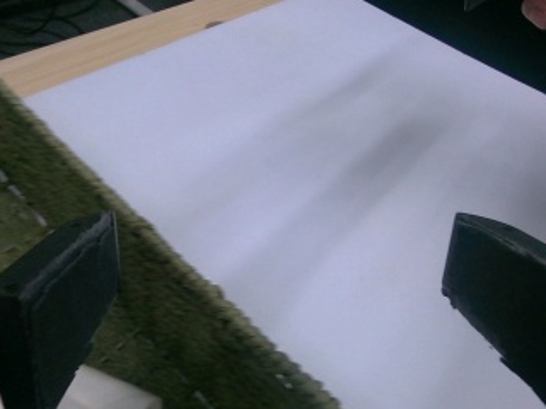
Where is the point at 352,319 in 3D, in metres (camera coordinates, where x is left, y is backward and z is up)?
(-0.057, -0.272, -0.084)

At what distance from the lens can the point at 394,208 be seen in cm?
34.7

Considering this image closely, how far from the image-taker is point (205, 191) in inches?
12.33

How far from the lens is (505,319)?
79 millimetres

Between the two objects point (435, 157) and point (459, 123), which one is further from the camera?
point (459, 123)

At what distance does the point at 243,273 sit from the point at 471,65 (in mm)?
489

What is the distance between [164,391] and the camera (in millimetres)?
216

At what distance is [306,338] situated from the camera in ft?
0.84

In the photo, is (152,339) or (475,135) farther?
(475,135)

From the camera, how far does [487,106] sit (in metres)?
0.49

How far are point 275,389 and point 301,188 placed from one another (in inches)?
8.70

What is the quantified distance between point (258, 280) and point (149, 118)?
193 millimetres

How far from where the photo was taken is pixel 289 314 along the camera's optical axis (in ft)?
0.86

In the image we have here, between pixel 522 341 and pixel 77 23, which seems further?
pixel 77 23

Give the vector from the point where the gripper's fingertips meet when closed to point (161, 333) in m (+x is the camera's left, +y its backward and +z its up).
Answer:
(0.065, -0.090, -0.065)

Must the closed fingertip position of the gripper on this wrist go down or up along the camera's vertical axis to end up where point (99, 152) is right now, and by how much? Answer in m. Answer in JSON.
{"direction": "up", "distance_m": 0.053}

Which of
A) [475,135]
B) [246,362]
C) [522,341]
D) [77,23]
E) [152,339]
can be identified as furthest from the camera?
[77,23]

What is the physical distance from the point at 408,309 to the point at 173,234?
18.9 cm

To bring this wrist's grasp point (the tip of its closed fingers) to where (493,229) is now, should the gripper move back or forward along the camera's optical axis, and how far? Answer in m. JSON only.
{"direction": "back", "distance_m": 0.030}

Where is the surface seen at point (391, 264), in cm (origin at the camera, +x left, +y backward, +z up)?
(-9.6, -30.9, -5.0)

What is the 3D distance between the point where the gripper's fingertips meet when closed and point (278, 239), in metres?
0.19

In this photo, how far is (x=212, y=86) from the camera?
40.2 centimetres

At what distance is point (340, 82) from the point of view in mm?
458

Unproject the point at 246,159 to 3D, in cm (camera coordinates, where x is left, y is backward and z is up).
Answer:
(2.5, -34.6, 4.2)

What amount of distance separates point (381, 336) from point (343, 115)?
0.806 ft

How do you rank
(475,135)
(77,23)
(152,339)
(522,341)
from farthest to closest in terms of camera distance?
(77,23), (475,135), (152,339), (522,341)

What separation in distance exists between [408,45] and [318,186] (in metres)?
0.34
